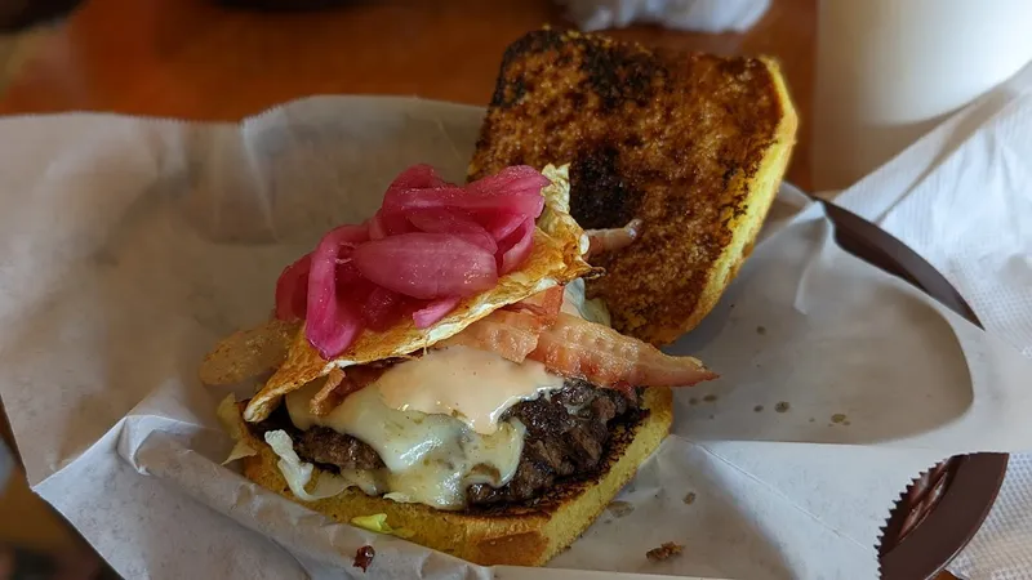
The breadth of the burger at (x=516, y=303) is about 4.0 inches.
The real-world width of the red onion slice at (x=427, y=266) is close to 0.7 inches.
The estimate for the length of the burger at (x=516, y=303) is 6.8 inches.
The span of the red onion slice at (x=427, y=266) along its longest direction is 1.5 inches.
